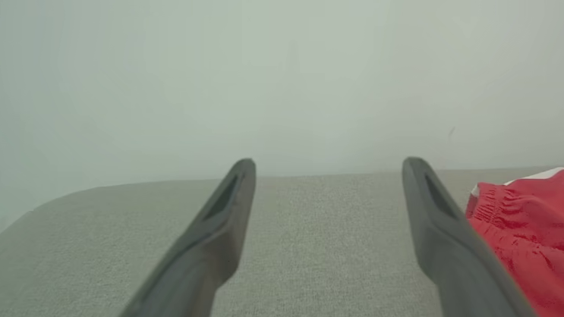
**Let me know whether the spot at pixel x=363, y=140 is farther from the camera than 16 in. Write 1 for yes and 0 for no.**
1

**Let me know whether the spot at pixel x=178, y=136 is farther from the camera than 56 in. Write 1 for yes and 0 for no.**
0

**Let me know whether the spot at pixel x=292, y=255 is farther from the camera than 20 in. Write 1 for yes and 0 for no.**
0

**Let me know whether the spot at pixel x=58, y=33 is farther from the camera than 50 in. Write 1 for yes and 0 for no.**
0

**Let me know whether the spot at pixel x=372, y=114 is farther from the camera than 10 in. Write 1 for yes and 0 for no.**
1

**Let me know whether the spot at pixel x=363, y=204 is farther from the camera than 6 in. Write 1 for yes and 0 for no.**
1

